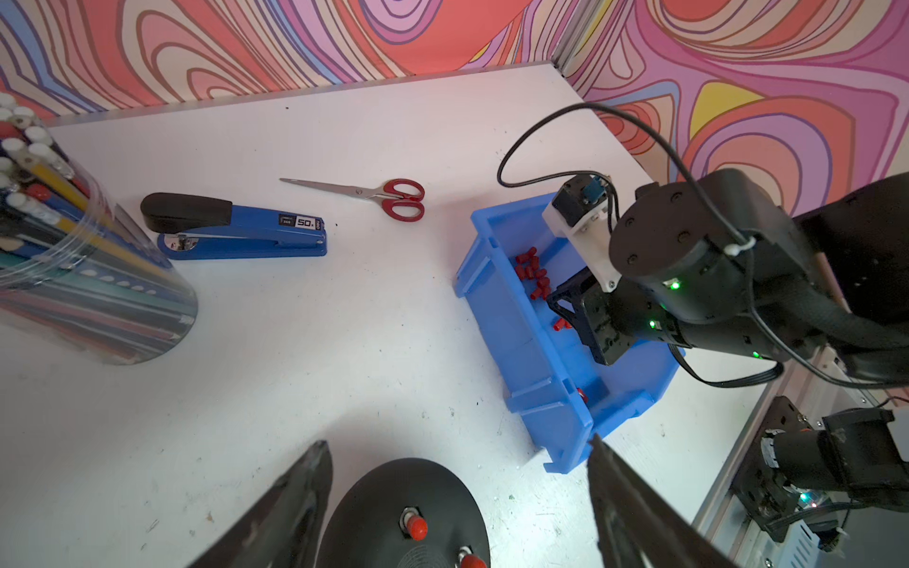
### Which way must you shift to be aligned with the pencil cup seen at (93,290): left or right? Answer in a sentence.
Relative to my fingers, the pencil cup seen at (93,290) is on my left.

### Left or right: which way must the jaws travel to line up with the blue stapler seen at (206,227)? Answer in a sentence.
Relative to the gripper, the blue stapler seen at (206,227) is on the left.

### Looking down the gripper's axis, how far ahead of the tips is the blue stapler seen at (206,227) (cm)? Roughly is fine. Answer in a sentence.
Depth-wise, along the approach, the blue stapler seen at (206,227) lies in front of the fingers by 22 centimetres.

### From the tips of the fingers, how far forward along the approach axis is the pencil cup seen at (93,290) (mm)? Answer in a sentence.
The along-axis distance from the fingertips to the pencil cup seen at (93,290) works out to 111 millimetres.

